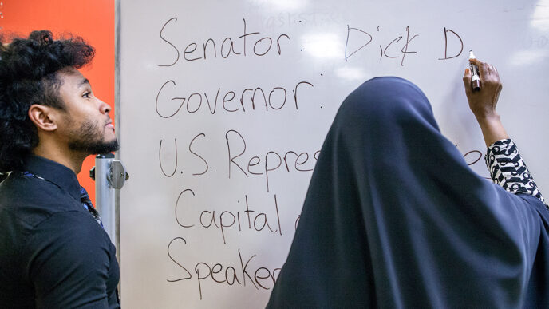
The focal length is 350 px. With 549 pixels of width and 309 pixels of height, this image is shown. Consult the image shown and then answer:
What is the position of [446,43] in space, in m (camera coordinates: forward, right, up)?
(0.83, 0.41, 0.26)

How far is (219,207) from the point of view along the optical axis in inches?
38.2

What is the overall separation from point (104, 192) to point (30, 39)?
0.42m

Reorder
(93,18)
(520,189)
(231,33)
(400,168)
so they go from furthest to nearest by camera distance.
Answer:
(93,18)
(231,33)
(520,189)
(400,168)

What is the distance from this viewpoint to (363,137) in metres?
0.50

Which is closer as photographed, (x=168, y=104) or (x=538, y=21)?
(x=538, y=21)

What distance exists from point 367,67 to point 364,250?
1.69 ft

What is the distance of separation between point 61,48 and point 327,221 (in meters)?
0.67

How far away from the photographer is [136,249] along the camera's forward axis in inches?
40.8

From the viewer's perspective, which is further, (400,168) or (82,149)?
(82,149)

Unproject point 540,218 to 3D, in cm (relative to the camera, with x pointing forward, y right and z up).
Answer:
(57, 43, -10)

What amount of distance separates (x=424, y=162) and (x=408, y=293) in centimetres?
19

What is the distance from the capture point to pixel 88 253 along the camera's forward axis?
1.96 feet

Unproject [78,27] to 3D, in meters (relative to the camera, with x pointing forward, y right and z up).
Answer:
(1.39, -0.77, 0.50)

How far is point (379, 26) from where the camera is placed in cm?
86

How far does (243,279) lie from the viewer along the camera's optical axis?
95 centimetres

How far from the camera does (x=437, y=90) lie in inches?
33.1

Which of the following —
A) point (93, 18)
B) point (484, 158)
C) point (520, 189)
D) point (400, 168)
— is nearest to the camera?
point (400, 168)

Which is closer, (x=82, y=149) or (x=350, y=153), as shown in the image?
(x=350, y=153)

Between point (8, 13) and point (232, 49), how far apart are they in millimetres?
1202

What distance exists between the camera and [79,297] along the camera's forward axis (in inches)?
22.7

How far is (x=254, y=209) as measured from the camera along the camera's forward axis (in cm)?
94

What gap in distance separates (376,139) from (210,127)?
1.91ft
